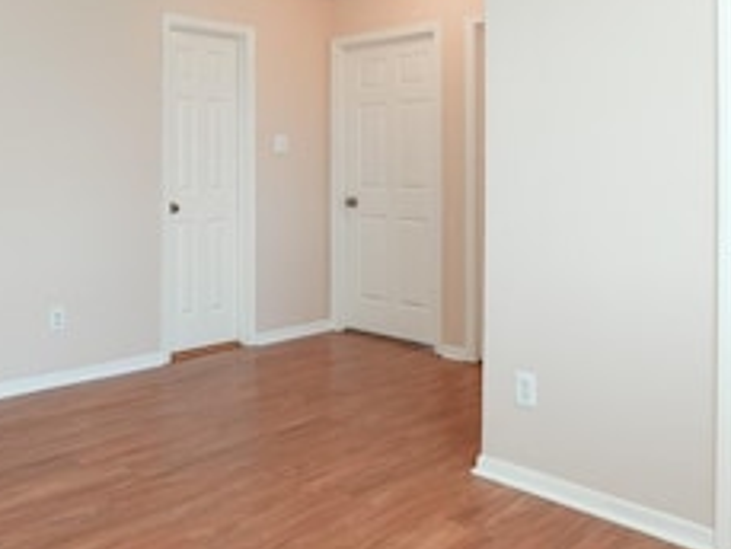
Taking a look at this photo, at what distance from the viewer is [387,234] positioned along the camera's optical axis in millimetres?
5557

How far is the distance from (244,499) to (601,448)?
1299 millimetres

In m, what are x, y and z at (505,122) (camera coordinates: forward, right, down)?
(3.14, 0.51, -0.62)

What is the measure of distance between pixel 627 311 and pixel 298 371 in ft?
7.53

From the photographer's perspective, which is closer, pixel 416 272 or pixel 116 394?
pixel 116 394

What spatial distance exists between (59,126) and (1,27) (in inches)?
24.5

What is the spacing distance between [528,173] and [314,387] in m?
1.92

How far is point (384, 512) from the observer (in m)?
2.97

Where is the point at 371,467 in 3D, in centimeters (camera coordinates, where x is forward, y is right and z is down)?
(337, -2, 76)

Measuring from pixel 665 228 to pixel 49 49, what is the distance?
317 centimetres

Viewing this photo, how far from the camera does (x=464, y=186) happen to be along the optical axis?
5086mm

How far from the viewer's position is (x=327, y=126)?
574 centimetres

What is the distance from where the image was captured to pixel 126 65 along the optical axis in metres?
4.37

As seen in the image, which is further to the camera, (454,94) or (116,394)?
(454,94)

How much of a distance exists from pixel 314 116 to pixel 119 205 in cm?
177

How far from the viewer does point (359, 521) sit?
2882 mm

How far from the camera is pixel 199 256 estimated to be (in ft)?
16.6

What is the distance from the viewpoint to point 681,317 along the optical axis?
2840 mm

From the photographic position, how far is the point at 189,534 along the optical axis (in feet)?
8.86

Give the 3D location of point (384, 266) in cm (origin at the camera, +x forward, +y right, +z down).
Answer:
(561, 7, -10)
